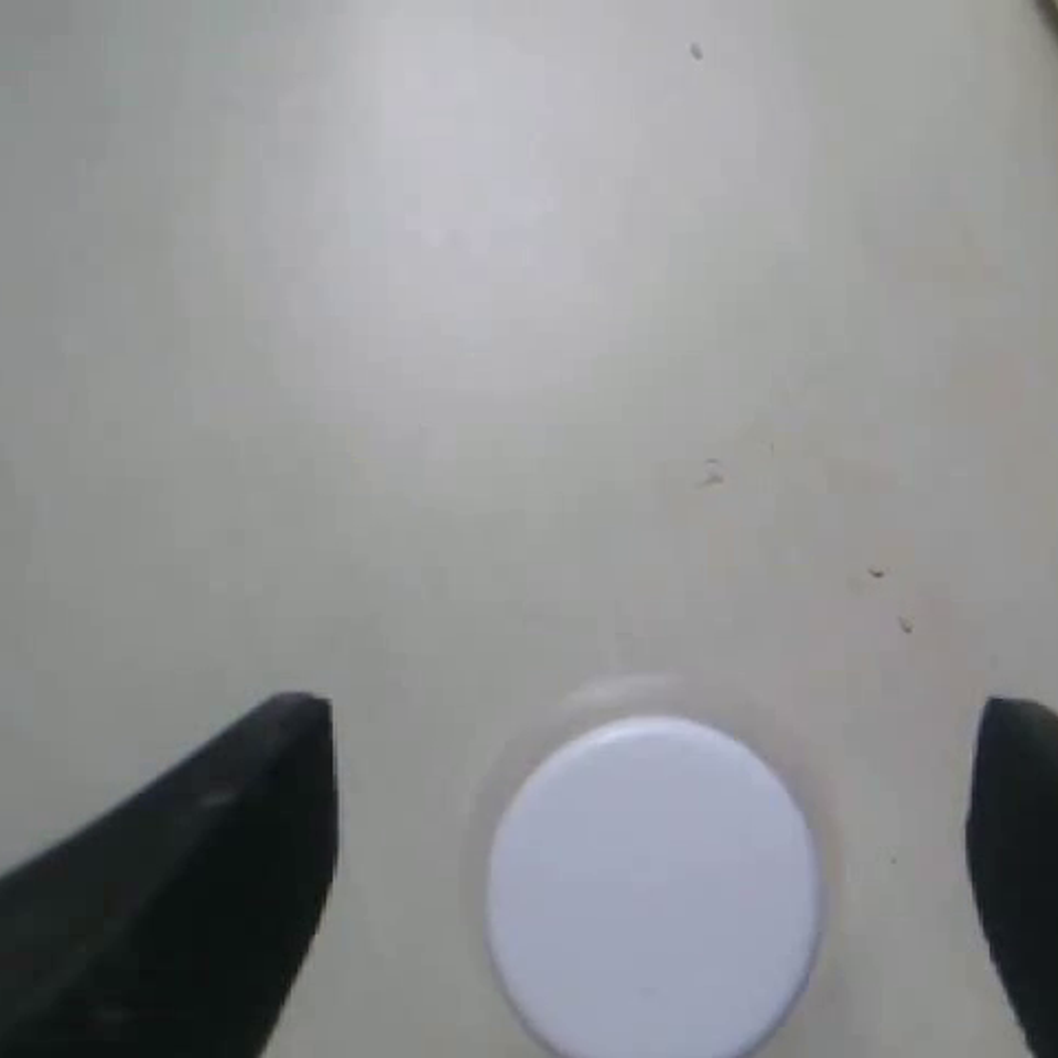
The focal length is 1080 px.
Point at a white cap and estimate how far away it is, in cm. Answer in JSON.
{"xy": [655, 891], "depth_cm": 12.2}
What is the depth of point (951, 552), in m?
0.287
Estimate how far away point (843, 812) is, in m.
0.269
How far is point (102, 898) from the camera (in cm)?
7.6
